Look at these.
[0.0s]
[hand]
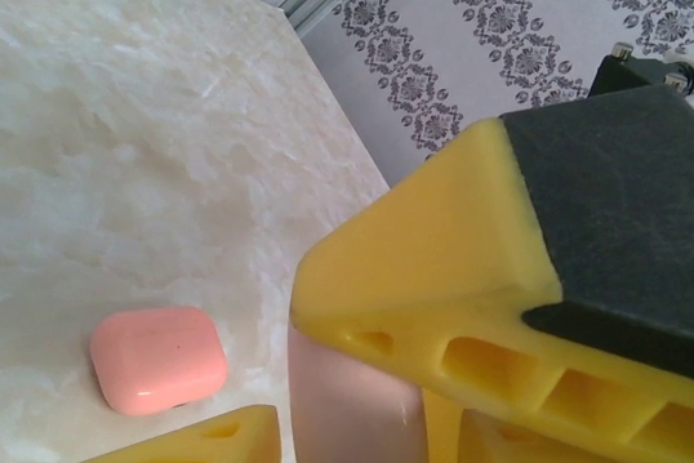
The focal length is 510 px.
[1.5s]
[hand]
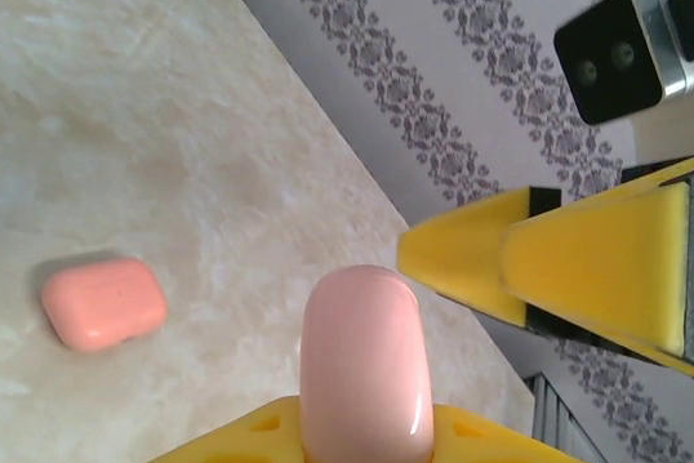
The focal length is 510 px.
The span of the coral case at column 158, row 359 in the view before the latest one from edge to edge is 5.6 cm.
